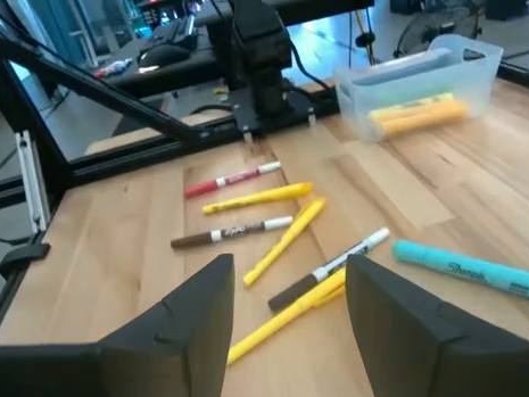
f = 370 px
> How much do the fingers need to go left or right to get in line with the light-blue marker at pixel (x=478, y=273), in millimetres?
161 mm to the right
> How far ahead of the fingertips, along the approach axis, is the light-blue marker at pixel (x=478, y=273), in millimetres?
153 mm
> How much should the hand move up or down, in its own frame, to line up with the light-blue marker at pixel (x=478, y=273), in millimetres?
94 mm down
